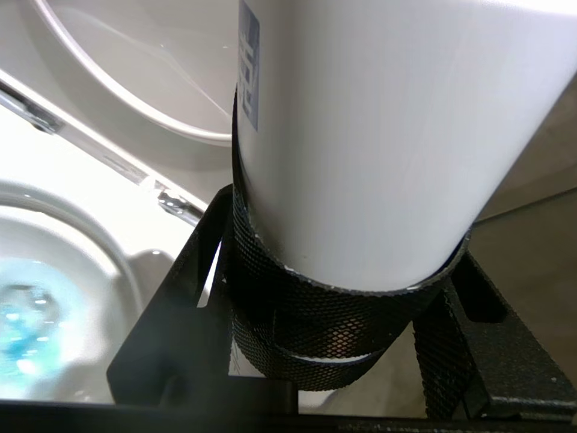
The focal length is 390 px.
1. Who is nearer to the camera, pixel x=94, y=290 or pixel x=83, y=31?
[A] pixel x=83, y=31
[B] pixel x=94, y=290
A
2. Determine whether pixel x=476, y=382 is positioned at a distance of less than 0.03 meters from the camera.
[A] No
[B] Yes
A
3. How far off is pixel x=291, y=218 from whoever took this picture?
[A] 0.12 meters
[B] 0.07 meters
B
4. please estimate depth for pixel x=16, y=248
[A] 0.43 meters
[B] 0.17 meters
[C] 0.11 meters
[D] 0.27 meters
A
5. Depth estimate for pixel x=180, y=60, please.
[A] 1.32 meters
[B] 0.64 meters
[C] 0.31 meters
C
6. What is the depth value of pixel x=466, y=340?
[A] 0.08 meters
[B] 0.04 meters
A
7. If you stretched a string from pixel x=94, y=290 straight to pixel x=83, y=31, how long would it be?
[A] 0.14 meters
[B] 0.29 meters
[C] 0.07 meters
B
